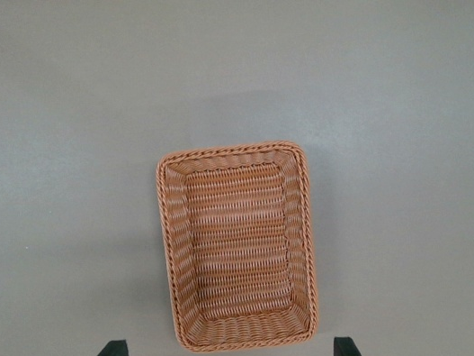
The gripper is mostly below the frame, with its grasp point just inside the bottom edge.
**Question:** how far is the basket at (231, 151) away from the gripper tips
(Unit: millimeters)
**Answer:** About 428 mm.

